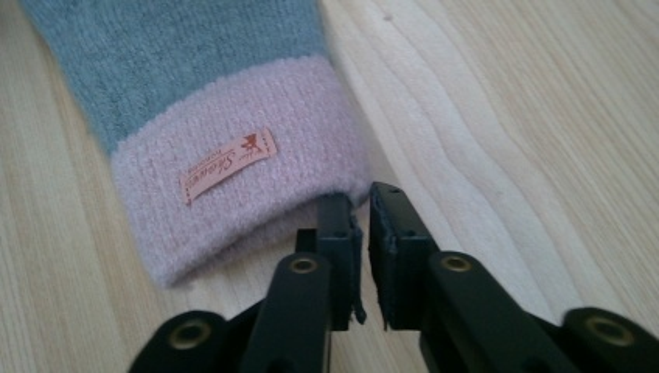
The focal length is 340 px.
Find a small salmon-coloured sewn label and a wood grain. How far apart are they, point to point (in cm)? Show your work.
Small salmon-coloured sewn label: pixel (252, 148), depth ≈ 12.1 cm
Wood grain: pixel (504, 89), depth ≈ 14.5 cm
Offset across the image ≈ 10.7 cm
Depth offset = 14.5 − 12.1 = 2.4 cm
Straight-line distance = √(offset across the image² + depth offset²) = √(10.7² + 2.4²) = 11.0 cm
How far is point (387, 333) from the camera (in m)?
0.125
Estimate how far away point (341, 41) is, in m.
0.151
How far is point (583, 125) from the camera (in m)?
0.141
